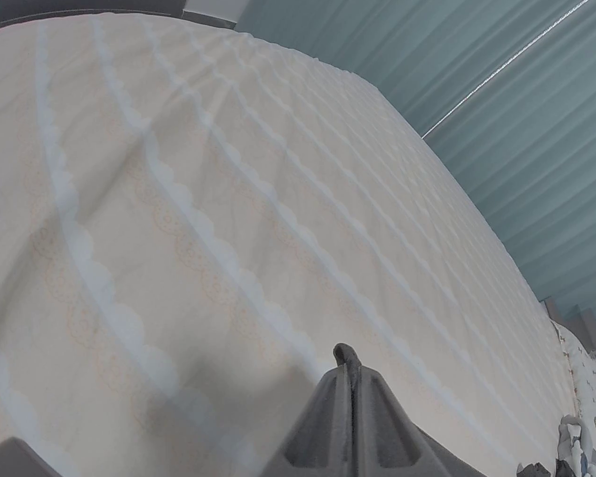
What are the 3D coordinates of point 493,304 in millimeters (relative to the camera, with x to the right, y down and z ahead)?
(420, 146, 410)

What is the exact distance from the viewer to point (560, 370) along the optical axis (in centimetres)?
51.0

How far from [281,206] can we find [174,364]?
158 millimetres

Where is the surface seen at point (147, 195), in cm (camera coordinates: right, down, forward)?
(-11.0, -3.1, 16.7)

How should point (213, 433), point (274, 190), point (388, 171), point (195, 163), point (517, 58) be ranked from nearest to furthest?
point (213, 433)
point (195, 163)
point (274, 190)
point (388, 171)
point (517, 58)

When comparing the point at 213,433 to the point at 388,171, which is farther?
the point at 388,171

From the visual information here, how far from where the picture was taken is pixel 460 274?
384mm

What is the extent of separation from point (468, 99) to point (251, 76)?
1163mm

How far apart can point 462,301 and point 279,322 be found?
32.8 cm

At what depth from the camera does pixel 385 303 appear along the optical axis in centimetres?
23.5

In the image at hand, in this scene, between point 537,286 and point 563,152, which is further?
point 537,286

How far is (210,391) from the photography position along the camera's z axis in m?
0.124

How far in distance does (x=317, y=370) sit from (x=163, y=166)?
0.195 metres

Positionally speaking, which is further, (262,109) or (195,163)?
(262,109)

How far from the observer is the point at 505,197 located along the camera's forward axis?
984 millimetres

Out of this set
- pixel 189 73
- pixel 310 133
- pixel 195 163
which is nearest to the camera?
pixel 195 163

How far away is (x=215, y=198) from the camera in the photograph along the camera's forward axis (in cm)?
19.8

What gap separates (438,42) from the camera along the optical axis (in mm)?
899

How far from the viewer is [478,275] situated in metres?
0.437

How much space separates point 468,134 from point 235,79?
3.957ft

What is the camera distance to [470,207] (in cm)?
75.9

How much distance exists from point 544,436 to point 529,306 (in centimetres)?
54.0

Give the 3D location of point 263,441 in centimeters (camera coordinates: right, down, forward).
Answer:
(-2.6, 11.6, 11.7)
